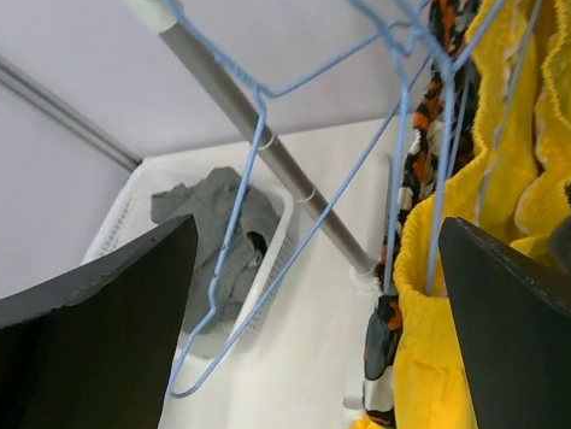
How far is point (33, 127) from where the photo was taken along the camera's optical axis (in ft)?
2.802

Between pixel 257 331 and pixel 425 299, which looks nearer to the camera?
pixel 425 299

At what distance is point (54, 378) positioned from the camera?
3.17 inches

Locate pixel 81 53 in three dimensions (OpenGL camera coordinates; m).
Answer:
(-0.280, 0.221, -0.660)

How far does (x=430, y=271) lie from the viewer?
0.811 feet

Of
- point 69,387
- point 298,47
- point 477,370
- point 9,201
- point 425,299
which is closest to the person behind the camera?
point 69,387

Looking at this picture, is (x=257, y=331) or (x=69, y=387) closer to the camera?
(x=69, y=387)

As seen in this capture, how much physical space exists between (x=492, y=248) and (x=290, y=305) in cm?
64.2

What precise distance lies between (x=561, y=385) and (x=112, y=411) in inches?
3.47

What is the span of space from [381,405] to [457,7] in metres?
0.278

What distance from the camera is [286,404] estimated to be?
0.659 m

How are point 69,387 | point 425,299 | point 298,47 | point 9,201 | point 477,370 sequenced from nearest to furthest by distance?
point 69,387
point 477,370
point 425,299
point 298,47
point 9,201

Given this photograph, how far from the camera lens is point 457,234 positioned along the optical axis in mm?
132

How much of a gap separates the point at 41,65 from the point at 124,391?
713 mm

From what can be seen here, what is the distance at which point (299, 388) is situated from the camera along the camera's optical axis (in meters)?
0.662

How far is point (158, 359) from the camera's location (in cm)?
12.3

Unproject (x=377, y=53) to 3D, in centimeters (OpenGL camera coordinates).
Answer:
(11.3, 19.9, -57.9)

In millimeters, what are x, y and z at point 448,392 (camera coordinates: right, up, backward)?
(85, -93, -242)

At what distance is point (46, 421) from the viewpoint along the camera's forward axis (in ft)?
0.260

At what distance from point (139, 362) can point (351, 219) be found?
0.676 meters

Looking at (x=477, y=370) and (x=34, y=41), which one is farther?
(x=34, y=41)

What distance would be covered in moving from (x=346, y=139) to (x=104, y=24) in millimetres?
366

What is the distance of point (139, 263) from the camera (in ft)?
0.357
